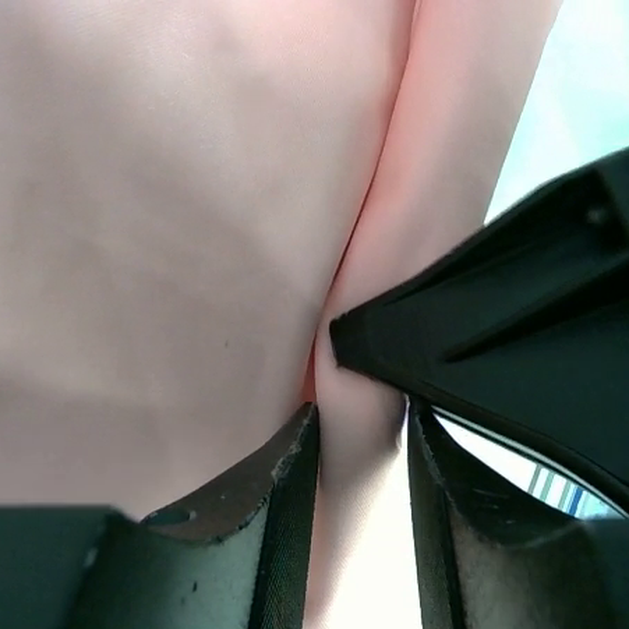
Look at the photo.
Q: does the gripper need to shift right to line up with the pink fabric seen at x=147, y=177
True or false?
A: False.
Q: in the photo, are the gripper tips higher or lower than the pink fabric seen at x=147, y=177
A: Lower.
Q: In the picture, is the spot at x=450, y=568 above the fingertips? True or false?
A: False.
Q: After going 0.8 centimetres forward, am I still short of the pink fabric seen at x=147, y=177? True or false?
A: True.
